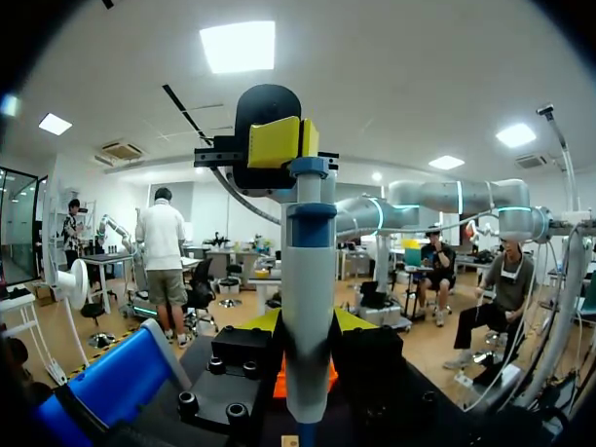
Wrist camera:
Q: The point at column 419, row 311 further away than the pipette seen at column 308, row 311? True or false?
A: True
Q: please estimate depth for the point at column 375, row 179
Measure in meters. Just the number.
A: 4.97
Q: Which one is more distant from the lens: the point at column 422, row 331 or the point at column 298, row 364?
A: point at column 422, row 331
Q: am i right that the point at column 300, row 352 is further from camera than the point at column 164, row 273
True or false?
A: False
